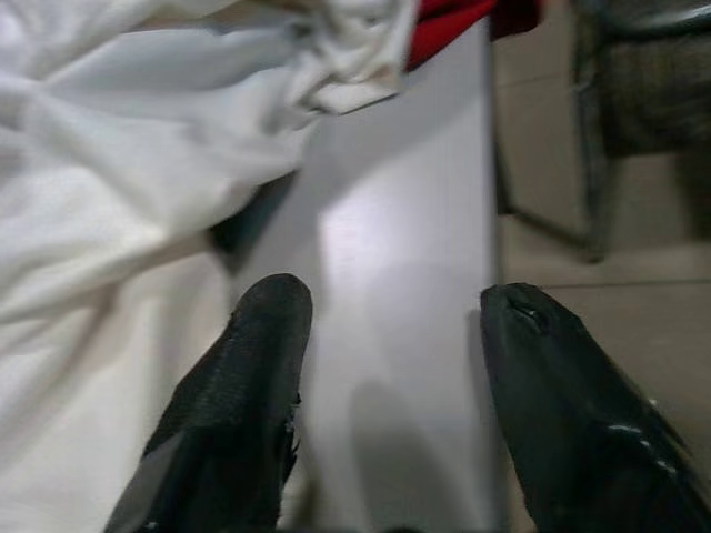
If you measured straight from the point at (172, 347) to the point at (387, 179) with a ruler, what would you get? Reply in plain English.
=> Straight line: 8.6 centimetres.
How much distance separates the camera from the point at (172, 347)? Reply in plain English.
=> Roughly 12.0 centimetres.
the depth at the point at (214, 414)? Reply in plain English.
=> 6.1 centimetres from the camera.
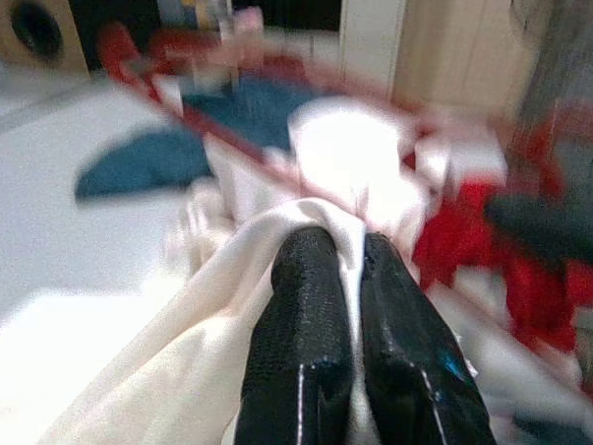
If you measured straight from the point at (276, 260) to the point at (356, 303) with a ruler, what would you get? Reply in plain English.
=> Straight line: 1.9 centimetres.
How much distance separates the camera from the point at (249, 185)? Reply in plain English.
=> Roughly 31.5 centimetres.
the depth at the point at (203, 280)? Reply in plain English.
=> 11.6 centimetres from the camera.
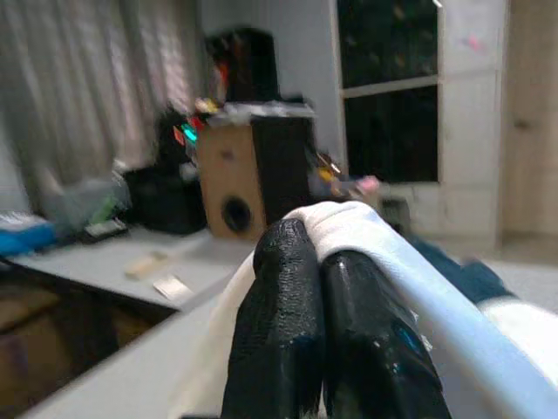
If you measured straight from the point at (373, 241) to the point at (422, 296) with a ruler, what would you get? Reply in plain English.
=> Straight line: 1.7 centimetres.
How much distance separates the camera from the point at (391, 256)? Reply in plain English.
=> Roughly 8.2 centimetres.
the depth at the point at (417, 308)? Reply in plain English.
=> 8.1 centimetres from the camera.
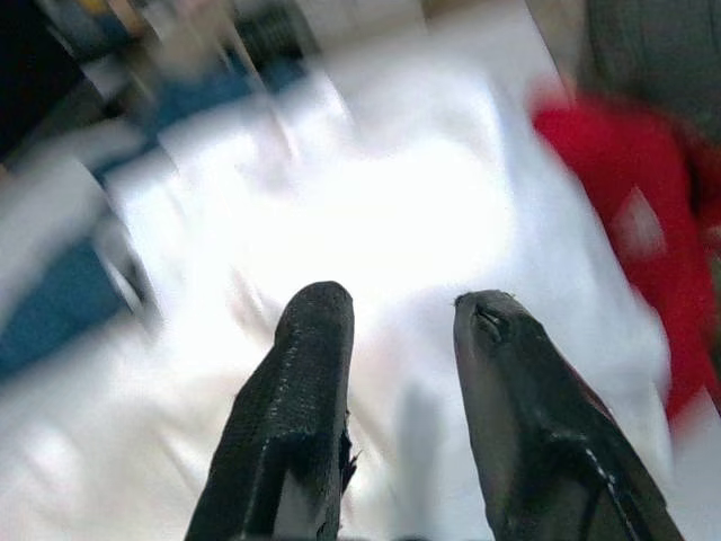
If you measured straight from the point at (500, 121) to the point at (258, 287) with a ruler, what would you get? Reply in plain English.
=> Straight line: 11.9 centimetres.
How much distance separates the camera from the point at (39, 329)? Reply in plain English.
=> Roughly 37.1 centimetres.
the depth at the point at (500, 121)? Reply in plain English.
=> 18.3 centimetres from the camera.
